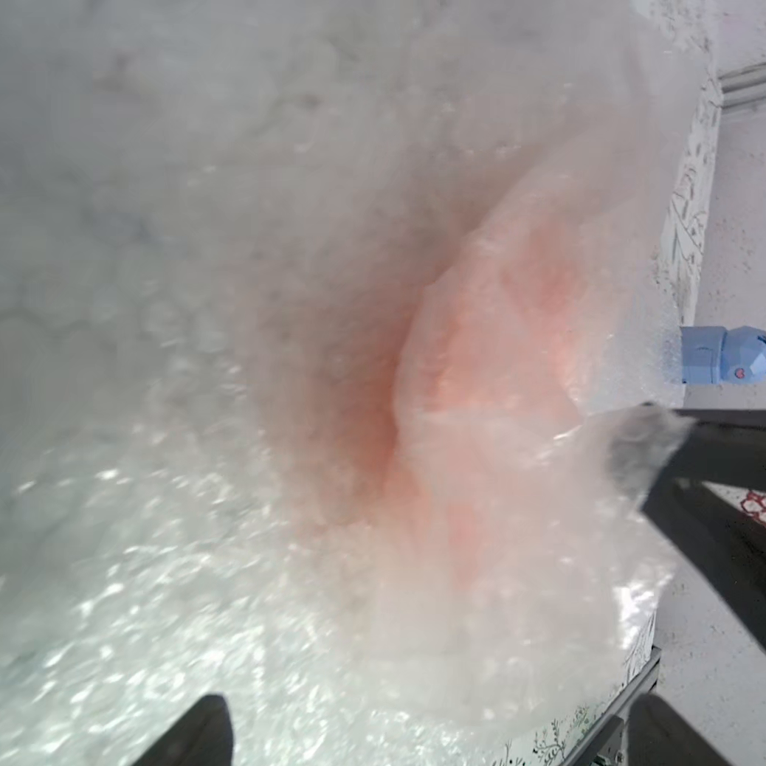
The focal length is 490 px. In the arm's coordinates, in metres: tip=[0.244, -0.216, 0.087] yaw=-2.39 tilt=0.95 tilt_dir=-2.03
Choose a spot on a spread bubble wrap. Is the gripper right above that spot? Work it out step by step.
Spread bubble wrap: pixel (69, 574)
Spot straight below the gripper: (224, 597)
Error right in the picture ≈ -0.035 m
Error up in the picture ≈ 0.019 m
Picture right, in the arm's axes = (cos(yaw), sin(yaw)) = (cos(-2.39), sin(-2.39)) = (-0.731, -0.683)
Picture up, in the arm's axes = (-sin(yaw), cos(yaw)) = (0.683, -0.731)
Move = error right × picture right + error up × picture up = -0.035 × (-0.731, -0.683) + 0.019 × (0.683, -0.731) = (0.039, 0.010) m
New position = tip + move = (0.244, -0.216) + (0.039, 0.010) = (0.283, -0.206) m
Length of the move = √(0.039² + 0.010²) = 0.040 m
Lined up (within 0.02 m)? 0.040 ≥ 0.02, so no
